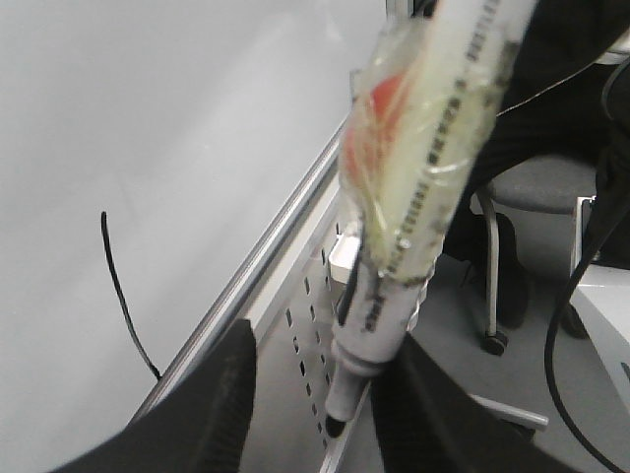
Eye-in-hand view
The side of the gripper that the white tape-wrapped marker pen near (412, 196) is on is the right.
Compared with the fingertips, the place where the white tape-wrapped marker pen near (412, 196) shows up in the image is higher.
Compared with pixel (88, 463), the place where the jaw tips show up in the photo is higher.
